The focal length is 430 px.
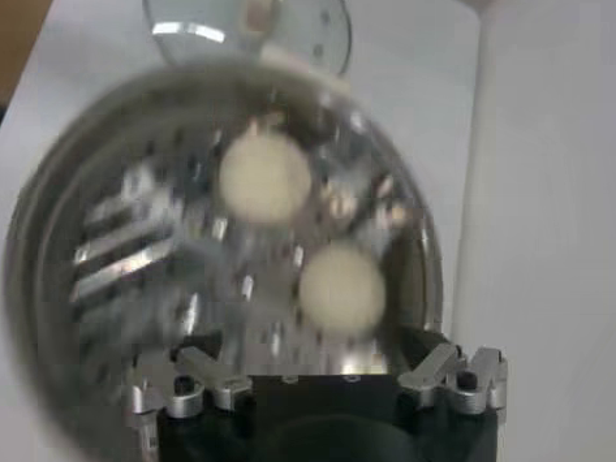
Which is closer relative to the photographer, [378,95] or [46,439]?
[46,439]

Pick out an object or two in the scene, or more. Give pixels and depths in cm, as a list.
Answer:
- basket (55, 250): 28.5 cm

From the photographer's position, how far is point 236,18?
1.851ft

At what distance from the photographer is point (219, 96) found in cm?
31.7

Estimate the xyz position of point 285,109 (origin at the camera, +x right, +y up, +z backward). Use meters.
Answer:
(-0.018, 0.094, -0.336)

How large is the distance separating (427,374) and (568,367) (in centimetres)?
39.0

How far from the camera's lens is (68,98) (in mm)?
465

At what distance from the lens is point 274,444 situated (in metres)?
0.13

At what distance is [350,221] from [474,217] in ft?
1.12

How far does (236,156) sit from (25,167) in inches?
10.16

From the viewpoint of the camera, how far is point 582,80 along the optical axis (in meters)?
0.55

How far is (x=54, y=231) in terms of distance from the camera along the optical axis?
28.1 centimetres

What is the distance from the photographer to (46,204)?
0.26 metres

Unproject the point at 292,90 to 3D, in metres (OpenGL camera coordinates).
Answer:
(-0.012, 0.106, -0.324)

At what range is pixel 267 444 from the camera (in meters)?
0.13

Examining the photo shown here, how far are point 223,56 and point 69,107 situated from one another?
0.20m

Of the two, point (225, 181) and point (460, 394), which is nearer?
point (460, 394)

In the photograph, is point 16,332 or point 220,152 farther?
point 220,152
